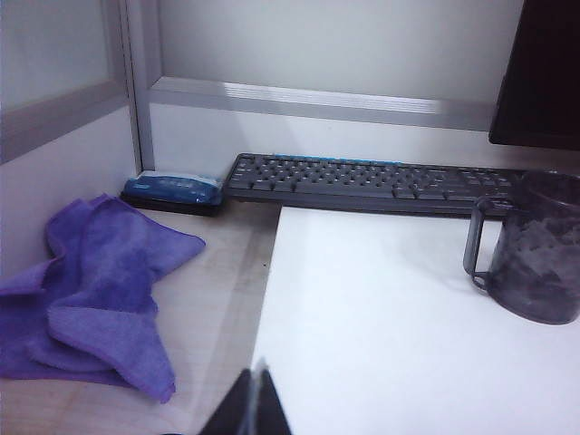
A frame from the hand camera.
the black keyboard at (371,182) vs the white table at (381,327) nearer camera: the white table
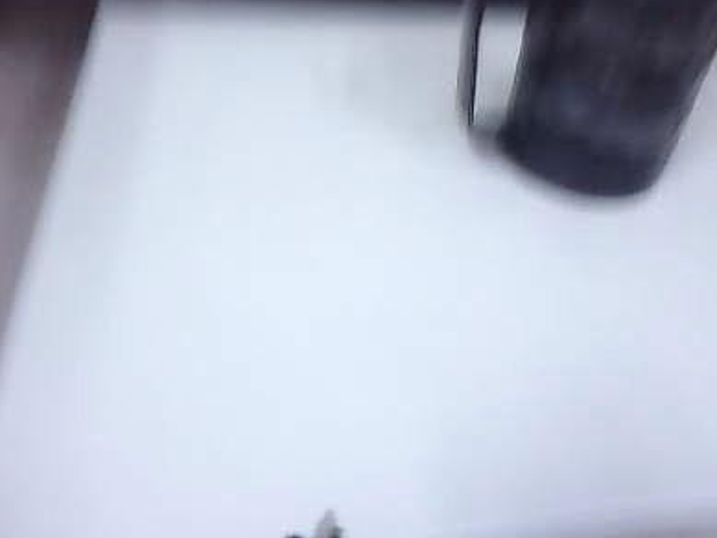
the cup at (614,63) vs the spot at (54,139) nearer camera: the cup at (614,63)
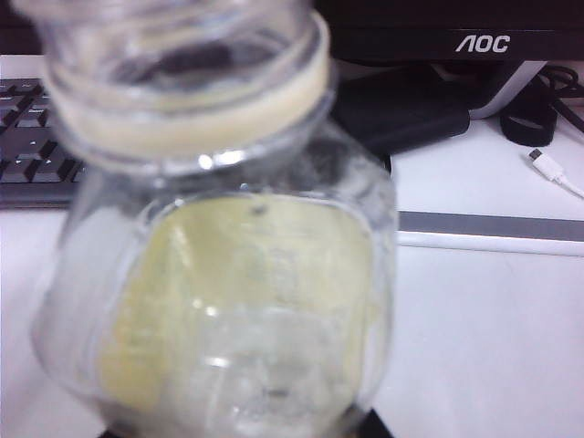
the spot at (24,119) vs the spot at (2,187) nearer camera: the spot at (2,187)
